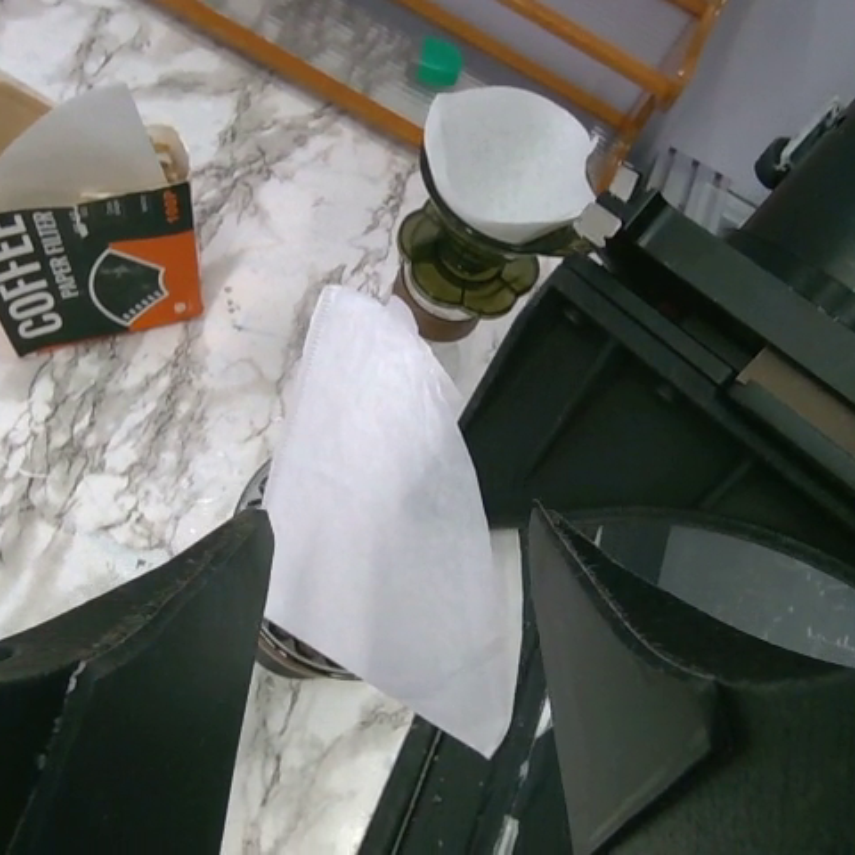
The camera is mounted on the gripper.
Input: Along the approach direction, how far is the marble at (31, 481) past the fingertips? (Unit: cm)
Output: Around 19.3 cm to go.
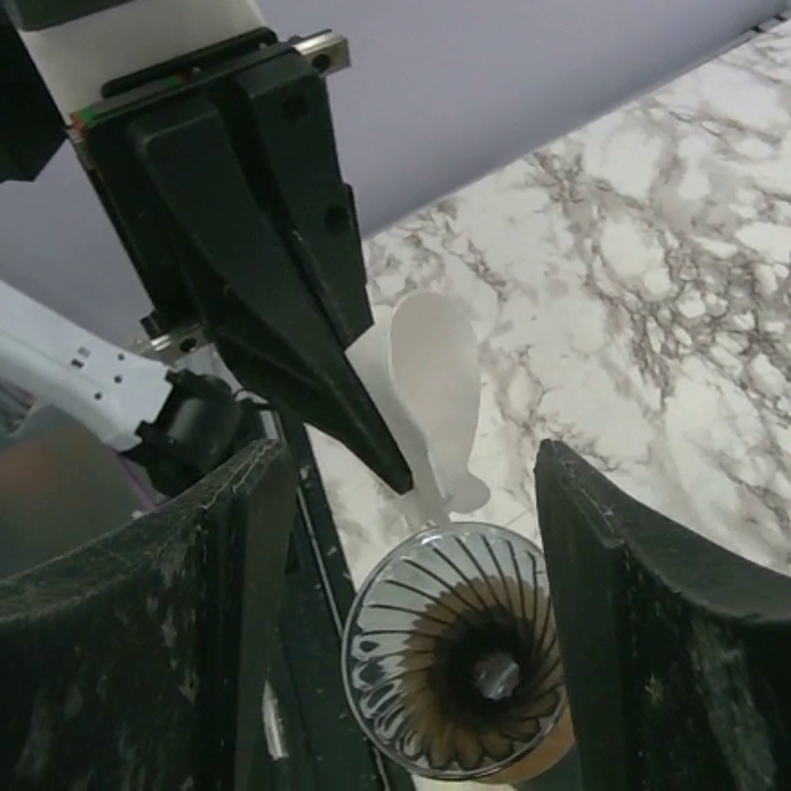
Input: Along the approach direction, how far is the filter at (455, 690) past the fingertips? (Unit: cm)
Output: Around 2.4 cm to go.
